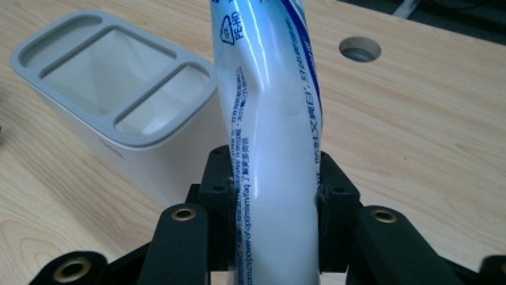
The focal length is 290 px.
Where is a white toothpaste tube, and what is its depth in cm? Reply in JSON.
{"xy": [273, 133], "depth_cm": 8.1}
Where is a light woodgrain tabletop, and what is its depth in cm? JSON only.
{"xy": [441, 133], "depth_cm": 27.7}
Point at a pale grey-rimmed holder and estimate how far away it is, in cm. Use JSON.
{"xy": [115, 85], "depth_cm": 19.9}
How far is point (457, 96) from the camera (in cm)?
30.0
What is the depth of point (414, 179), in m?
0.25
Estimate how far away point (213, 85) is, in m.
0.17
